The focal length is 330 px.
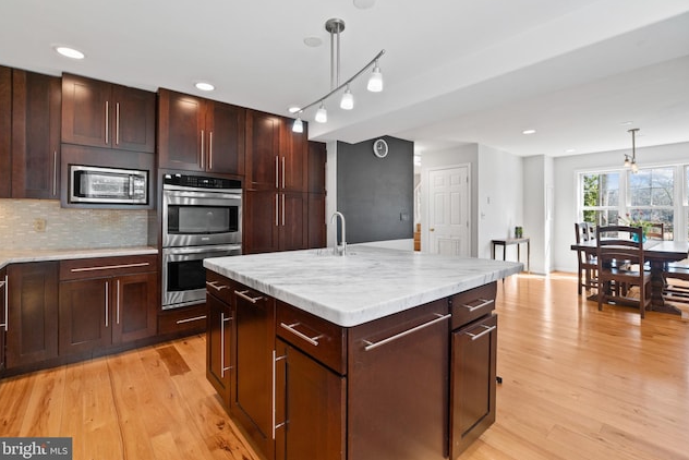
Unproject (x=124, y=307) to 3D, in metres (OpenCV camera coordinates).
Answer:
(-1.95, 0.69, 2.90)

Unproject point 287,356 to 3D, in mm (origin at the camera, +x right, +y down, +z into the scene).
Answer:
(-232, 515, 1323)

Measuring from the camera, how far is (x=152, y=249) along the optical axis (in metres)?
3.09

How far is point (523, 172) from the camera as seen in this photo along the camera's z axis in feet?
22.4

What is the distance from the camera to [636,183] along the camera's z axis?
19.9ft

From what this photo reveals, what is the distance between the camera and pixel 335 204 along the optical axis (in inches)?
167

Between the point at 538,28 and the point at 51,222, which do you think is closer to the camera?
the point at 538,28

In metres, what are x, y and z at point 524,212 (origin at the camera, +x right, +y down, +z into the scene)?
(3.78, -0.38, 6.81)

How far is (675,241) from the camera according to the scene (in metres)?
5.01

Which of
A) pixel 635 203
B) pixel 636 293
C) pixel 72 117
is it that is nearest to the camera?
pixel 72 117

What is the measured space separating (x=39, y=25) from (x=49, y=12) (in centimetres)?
23

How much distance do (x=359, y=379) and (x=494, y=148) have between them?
5.81 m

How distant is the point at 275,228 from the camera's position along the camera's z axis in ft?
12.6

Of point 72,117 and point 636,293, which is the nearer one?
point 72,117

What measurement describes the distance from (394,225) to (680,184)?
5.06m

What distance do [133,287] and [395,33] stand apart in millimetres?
2982

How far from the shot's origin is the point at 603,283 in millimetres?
4663

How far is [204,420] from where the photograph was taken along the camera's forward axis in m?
1.95

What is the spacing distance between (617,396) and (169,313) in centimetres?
364

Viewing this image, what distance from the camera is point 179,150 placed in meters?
3.18

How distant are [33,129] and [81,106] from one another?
1.32 feet

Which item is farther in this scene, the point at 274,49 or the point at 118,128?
the point at 118,128

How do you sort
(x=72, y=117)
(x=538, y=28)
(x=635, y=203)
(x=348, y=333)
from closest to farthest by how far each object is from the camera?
(x=348, y=333) < (x=538, y=28) < (x=72, y=117) < (x=635, y=203)
